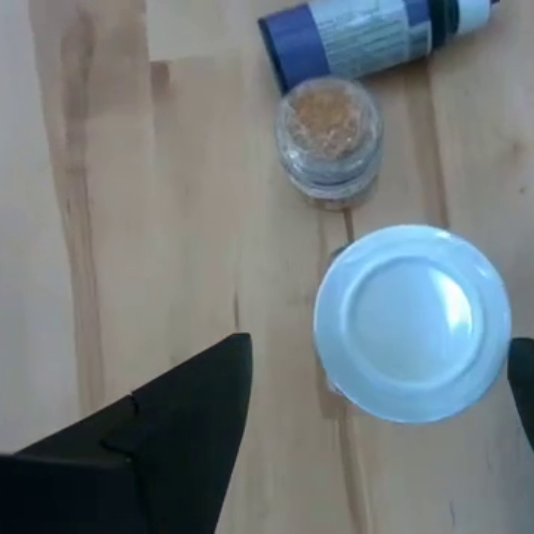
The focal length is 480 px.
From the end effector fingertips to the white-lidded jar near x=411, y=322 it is 0.01 metres.
